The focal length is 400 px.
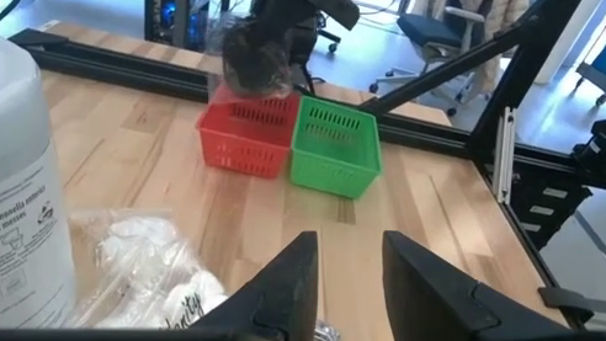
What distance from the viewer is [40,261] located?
19.2 cm

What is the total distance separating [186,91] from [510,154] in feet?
1.674

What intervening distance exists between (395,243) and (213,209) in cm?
36.4

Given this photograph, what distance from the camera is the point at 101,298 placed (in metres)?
0.258

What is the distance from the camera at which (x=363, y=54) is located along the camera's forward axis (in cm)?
346.5

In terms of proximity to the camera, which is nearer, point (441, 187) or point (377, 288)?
point (377, 288)

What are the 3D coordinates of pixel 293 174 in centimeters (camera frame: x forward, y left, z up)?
(48.9, 1.1, -0.5)

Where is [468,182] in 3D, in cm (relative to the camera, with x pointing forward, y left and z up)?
(61.3, -26.0, -1.9)

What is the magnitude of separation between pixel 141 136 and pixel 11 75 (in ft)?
1.193

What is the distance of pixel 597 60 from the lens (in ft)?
12.329

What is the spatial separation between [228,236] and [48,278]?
0.704 feet

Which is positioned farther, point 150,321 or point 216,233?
point 216,233

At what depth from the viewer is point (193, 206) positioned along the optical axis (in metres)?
0.435

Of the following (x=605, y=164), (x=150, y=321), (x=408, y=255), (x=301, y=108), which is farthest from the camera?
(x=605, y=164)

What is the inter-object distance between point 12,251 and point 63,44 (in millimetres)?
564

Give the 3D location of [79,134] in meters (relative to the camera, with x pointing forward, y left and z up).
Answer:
(0.490, 0.269, 0.043)

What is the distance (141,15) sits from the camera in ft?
10.094

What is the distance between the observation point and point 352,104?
74.6 cm

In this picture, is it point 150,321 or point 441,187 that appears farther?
point 441,187

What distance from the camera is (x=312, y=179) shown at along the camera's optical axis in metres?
0.491

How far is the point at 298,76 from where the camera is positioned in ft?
2.035

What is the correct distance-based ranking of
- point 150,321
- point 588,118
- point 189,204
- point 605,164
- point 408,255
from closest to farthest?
point 408,255 → point 150,321 → point 189,204 → point 605,164 → point 588,118

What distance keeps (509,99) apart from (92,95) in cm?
61.4
